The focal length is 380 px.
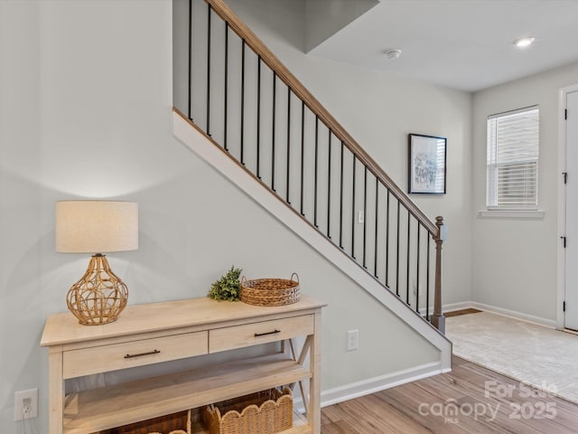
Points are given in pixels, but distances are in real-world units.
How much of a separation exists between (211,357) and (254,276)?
1.61ft

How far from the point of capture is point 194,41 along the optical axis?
2.95 metres

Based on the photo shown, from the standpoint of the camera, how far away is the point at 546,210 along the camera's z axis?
401 centimetres

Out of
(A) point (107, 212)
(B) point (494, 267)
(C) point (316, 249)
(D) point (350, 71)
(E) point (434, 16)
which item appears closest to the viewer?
(A) point (107, 212)

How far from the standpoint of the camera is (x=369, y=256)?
390 cm

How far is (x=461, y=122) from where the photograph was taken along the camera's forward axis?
183 inches

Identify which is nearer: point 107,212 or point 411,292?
point 107,212

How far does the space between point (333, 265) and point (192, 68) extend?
1865mm

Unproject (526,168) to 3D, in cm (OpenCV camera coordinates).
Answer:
(267, -54, 422)

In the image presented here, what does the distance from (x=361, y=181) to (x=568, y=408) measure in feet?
7.82

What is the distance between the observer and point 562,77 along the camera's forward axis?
3.85 meters

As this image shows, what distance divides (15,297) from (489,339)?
3.75 m

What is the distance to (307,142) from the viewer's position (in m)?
3.51

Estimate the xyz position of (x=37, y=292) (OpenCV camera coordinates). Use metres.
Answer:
(-1.13, 0.34, 1.69)

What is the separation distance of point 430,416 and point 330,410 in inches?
23.8

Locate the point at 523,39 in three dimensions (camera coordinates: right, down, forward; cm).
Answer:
(200, -151, 320)

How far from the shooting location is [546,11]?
274 centimetres

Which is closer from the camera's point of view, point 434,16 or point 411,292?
point 434,16

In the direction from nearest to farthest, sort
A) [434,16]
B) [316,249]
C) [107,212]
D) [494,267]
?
1. [107,212]
2. [316,249]
3. [434,16]
4. [494,267]

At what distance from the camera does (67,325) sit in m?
1.55

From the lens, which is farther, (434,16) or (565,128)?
(565,128)

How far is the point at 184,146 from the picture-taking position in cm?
196

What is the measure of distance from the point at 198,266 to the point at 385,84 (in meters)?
3.00
